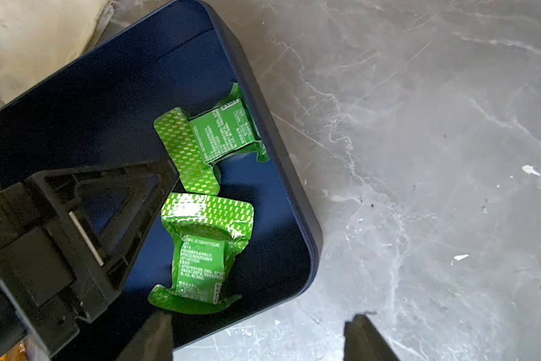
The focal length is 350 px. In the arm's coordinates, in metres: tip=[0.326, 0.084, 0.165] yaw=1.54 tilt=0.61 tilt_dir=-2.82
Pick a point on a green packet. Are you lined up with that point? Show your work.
Green packet: pixel (208, 224)
Going straight down, the gripper lands at: (301, 235)
Error right in the image ≈ -0.067 m
Error up in the image ≈ 0.005 m
Image right, in the arm's axes = (cos(yaw), sin(yaw)) = (cos(1.54), sin(1.54)) = (0.031, 1.000)
Image up, in the arm's axes = (-sin(yaw), cos(yaw)) = (-1.000, 0.031)
Move = error right × image right + error up × image up = -0.067 × (0.031, 1.000) + 0.005 × (-1.000, 0.031) = (-0.007, -0.067) m
New position = tip + move = (0.326, 0.084) + (-0.007, -0.067) = (0.319, 0.017) m
Distance to move = √((-0.007)² + (-0.067)²) = 0.067 m
Lined up (within 0.02 m)? 0.067 ≥ 0.02, so no
